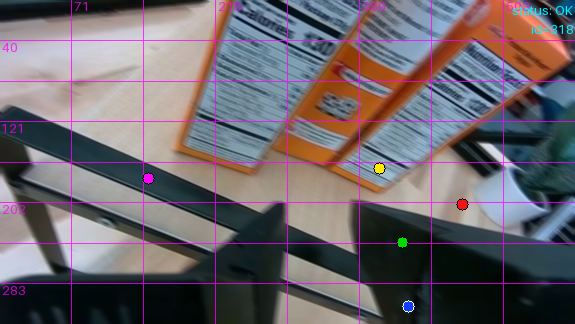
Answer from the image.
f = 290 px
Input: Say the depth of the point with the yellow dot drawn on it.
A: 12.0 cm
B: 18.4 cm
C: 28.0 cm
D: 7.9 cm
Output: B
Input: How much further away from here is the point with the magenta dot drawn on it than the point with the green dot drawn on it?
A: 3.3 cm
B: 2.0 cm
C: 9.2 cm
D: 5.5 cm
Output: A
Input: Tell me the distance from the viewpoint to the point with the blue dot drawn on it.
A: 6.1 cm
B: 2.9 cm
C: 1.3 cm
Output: A
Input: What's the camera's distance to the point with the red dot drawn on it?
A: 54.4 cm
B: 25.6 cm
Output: A
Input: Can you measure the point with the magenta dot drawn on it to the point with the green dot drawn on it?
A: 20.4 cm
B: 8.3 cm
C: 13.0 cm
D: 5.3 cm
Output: B
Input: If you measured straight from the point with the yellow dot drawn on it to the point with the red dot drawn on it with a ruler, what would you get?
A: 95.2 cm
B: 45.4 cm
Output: B
